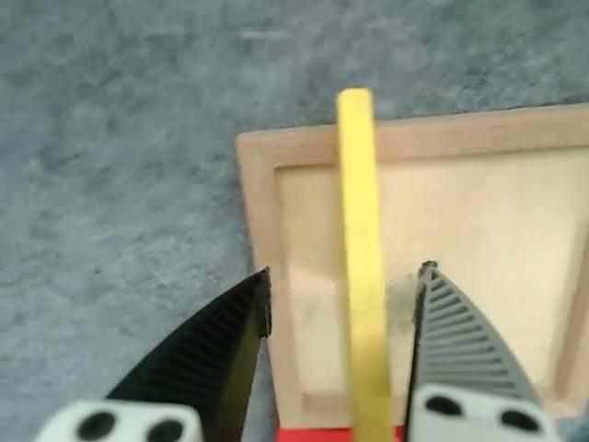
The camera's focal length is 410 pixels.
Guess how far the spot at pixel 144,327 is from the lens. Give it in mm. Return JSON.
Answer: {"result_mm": 160}
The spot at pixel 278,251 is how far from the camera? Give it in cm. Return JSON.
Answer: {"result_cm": 13.8}
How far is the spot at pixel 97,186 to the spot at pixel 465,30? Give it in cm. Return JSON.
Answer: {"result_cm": 12.2}
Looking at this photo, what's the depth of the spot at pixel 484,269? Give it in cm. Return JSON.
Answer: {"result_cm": 14.5}
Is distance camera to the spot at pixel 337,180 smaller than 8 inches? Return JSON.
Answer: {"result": true}
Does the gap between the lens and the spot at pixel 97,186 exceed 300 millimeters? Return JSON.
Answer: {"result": false}
